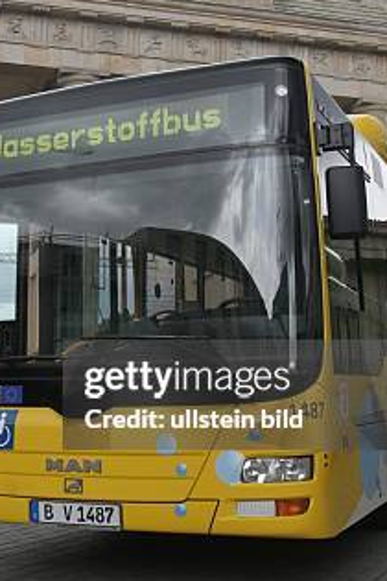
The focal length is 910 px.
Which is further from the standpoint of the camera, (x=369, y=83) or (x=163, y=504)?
(x=369, y=83)

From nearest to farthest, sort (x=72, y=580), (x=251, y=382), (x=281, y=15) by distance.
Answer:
1. (x=251, y=382)
2. (x=72, y=580)
3. (x=281, y=15)

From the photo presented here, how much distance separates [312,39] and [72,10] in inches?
355

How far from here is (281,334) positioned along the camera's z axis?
16.1 feet

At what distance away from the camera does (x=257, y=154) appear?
5.18 m

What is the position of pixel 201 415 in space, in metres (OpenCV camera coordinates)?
(0.04, 0.66, 4.93)

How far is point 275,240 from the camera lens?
5016 millimetres

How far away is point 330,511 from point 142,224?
1.87 meters

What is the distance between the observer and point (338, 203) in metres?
5.06

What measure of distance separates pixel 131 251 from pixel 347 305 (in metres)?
1.37

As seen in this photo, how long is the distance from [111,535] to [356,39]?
29477 mm

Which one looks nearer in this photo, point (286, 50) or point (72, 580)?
point (72, 580)

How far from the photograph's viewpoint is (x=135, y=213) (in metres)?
5.29

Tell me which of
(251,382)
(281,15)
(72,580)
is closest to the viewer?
(251,382)

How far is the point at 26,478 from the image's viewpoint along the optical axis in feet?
17.2

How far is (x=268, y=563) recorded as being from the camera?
6379mm

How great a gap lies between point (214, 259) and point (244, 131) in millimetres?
799

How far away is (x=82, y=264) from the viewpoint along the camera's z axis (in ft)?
17.2

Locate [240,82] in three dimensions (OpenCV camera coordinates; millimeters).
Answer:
(282, -1240, 5370)

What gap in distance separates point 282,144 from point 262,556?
3038mm

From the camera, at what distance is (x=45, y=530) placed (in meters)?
7.88

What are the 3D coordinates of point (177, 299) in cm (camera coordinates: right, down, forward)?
(-9, 5, 504)
